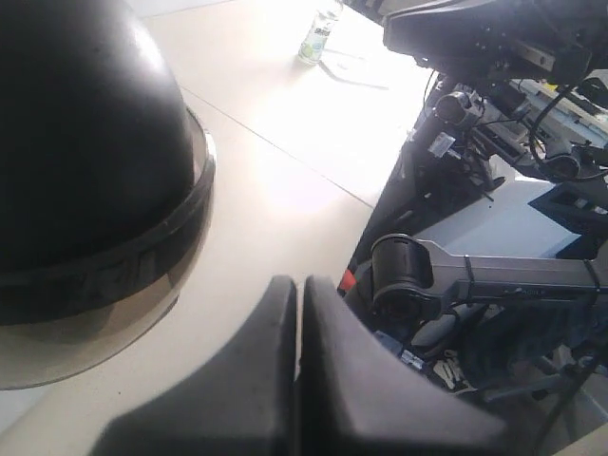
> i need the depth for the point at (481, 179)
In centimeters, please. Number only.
137.7
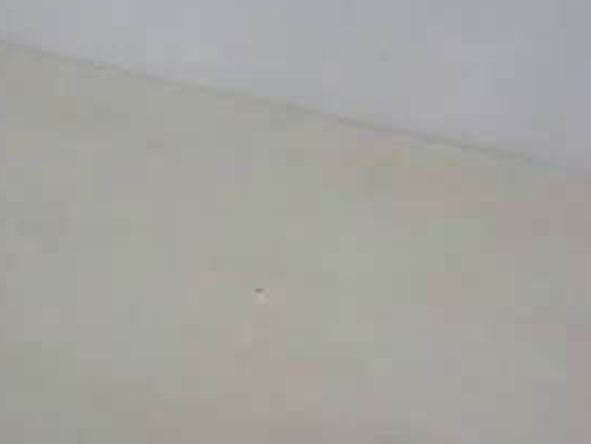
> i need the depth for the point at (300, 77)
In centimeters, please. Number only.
68.9
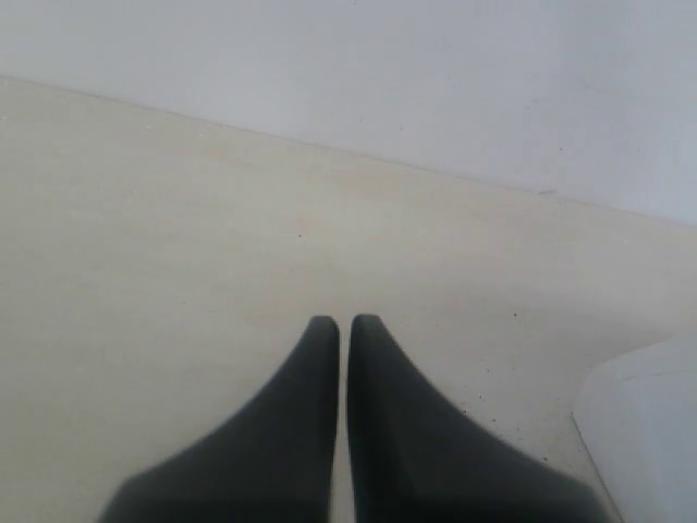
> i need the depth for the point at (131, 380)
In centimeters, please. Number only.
33.2
